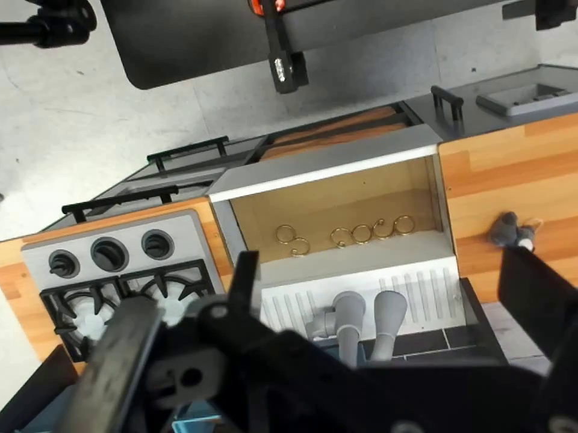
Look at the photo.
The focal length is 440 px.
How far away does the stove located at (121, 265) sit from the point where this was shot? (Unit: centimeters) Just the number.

68.6

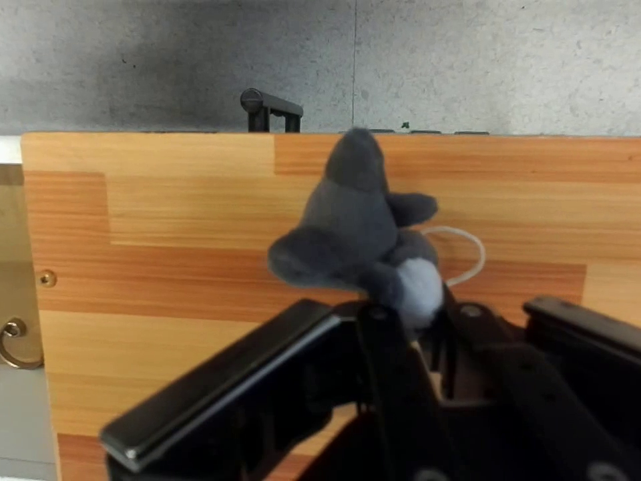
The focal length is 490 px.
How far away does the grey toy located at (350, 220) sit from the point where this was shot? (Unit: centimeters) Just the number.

16.2

